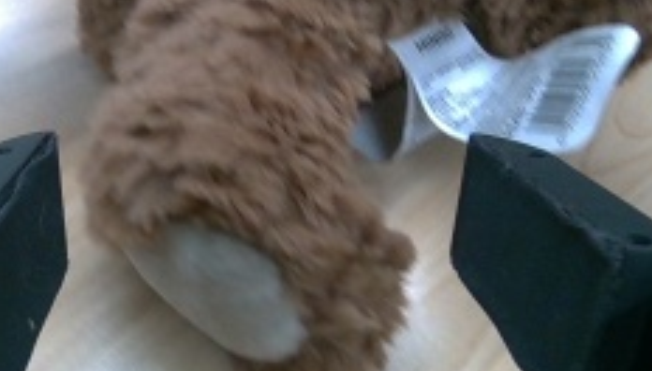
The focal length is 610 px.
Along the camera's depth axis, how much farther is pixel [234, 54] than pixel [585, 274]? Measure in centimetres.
6.9

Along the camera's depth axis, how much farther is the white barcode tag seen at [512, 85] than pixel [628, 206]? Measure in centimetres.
11.6

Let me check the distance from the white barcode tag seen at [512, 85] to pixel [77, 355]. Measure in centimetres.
15.4

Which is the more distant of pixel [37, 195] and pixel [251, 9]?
pixel [251, 9]

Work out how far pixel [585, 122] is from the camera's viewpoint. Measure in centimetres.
18.1

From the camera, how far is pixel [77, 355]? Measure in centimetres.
15.7

